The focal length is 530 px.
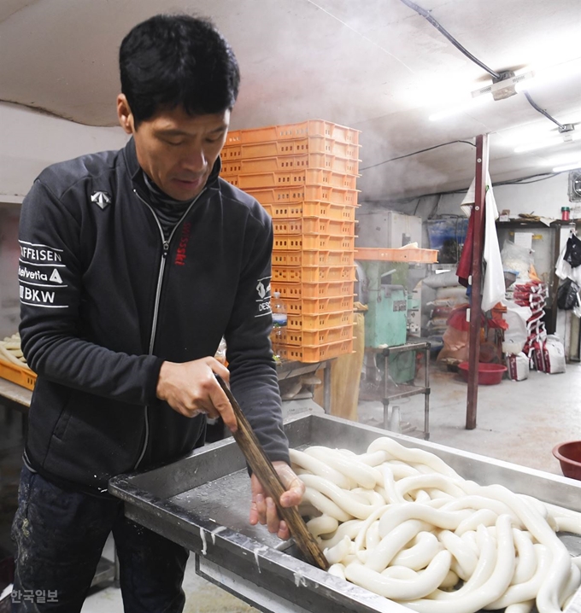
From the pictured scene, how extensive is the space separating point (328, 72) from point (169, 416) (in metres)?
3.04

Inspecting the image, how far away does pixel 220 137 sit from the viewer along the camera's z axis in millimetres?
1080

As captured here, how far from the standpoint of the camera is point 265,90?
378 centimetres

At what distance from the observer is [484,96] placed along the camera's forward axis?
166 inches

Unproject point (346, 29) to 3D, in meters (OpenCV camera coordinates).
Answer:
(0.33, -1.62, 3.08)

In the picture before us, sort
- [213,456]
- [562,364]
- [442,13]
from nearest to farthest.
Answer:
[213,456] → [442,13] → [562,364]

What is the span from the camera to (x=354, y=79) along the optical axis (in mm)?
3865

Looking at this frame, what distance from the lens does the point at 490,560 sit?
1070 mm

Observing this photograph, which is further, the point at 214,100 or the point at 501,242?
the point at 501,242

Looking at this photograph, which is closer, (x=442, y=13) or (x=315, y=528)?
(x=315, y=528)

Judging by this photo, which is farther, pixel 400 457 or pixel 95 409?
pixel 400 457

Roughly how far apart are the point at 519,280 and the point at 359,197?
107 inches

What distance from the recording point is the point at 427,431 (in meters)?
4.60

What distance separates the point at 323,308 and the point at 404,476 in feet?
5.65

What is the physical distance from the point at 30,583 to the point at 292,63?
3146 mm

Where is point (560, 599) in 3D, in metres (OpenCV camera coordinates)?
(0.51, 0.56, 1.00)

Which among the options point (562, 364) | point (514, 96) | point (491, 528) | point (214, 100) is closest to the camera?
point (214, 100)

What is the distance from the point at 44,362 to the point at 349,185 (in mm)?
2451

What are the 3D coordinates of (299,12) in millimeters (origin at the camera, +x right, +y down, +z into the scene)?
(48, -1575, 2824)

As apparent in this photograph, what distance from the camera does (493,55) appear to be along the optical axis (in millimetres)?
3656

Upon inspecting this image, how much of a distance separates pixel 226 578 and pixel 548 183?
9.01m

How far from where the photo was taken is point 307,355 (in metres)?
3.03

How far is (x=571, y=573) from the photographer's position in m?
1.04
